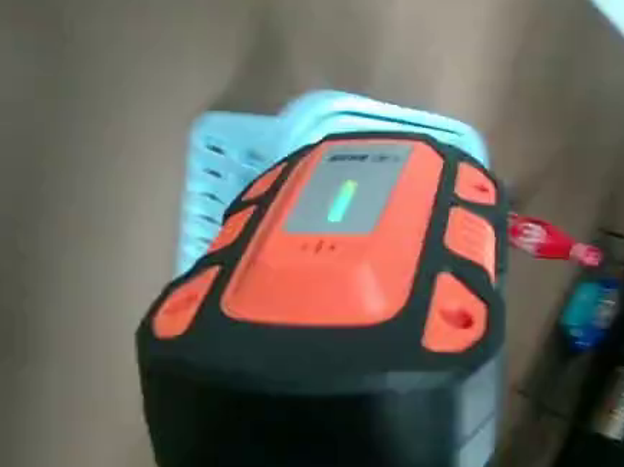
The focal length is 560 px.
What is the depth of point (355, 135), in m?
0.145
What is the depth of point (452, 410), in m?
0.080
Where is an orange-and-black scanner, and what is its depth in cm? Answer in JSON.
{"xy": [319, 362], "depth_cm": 7.9}
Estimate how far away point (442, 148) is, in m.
0.139
